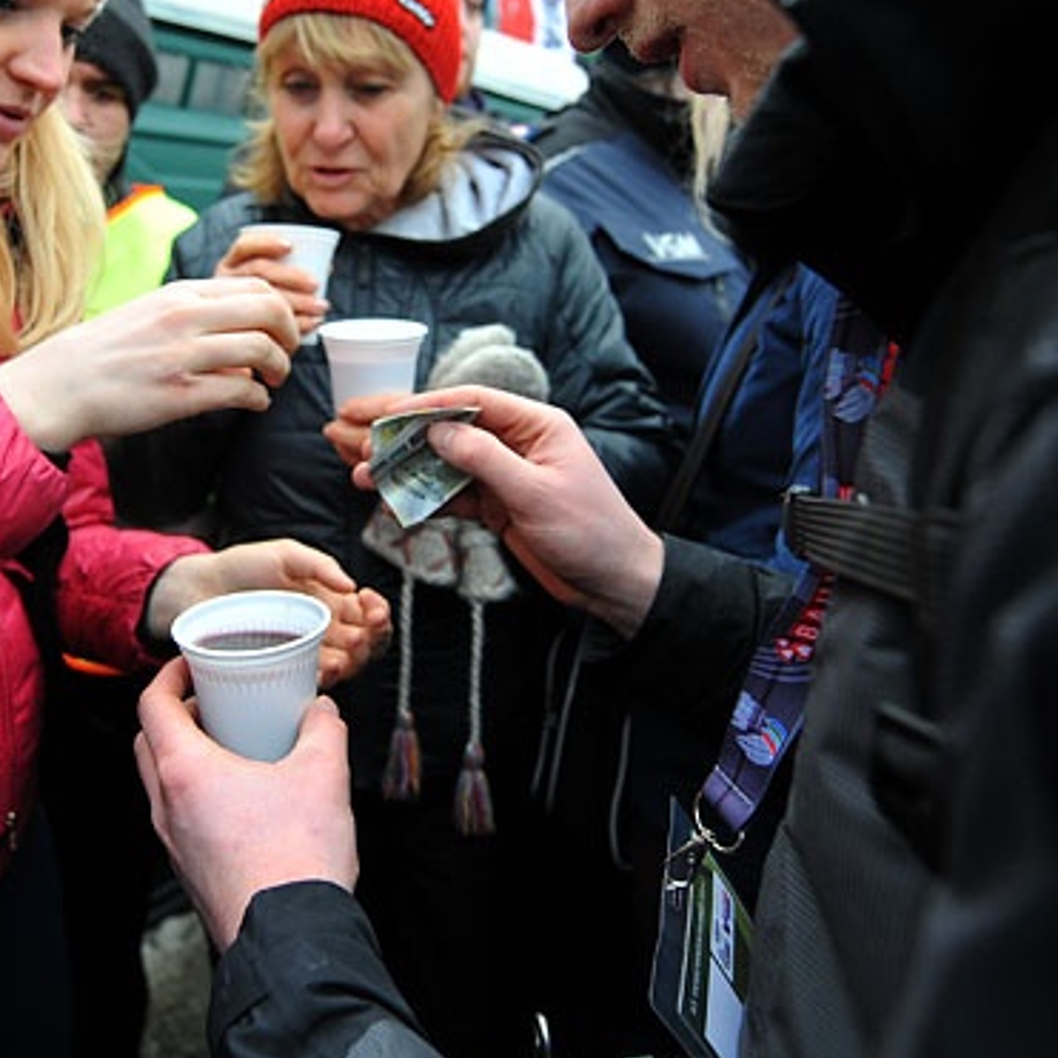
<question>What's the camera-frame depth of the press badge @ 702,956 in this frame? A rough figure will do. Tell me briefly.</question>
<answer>The press badge @ 702,956 lies at roughly 71cm from the camera.</answer>
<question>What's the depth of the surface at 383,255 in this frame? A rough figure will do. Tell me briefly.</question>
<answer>The surface at 383,255 lies at roughly 133cm from the camera.</answer>
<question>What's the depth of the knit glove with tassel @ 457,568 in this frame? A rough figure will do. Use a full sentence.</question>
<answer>The knit glove with tassel @ 457,568 lies at roughly 114cm from the camera.</answer>
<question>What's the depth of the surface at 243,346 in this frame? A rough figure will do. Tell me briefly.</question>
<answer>The surface at 243,346 lies at roughly 92cm from the camera.</answer>
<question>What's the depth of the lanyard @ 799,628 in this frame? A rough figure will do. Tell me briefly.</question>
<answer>The lanyard @ 799,628 lies at roughly 66cm from the camera.</answer>
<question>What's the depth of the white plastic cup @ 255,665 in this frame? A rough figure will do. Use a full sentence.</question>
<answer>The white plastic cup @ 255,665 lies at roughly 75cm from the camera.</answer>
